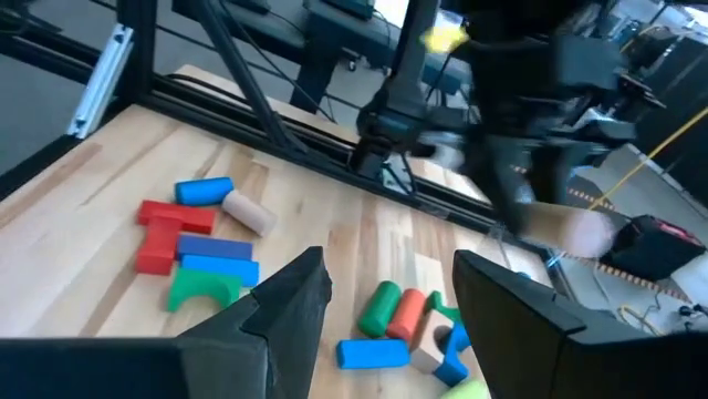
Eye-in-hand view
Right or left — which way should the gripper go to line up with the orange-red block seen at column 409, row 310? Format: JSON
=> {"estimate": "right"}
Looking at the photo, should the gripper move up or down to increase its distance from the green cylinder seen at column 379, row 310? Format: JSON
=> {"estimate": "up"}
